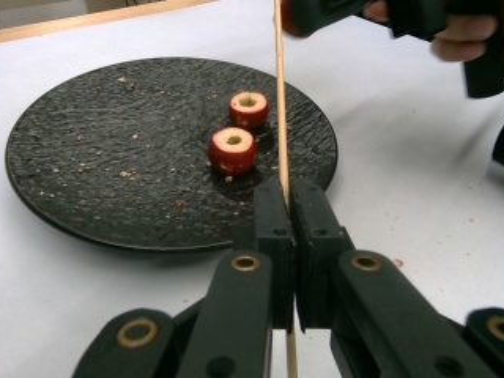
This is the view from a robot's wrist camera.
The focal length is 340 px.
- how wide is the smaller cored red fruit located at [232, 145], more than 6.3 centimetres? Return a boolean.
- false
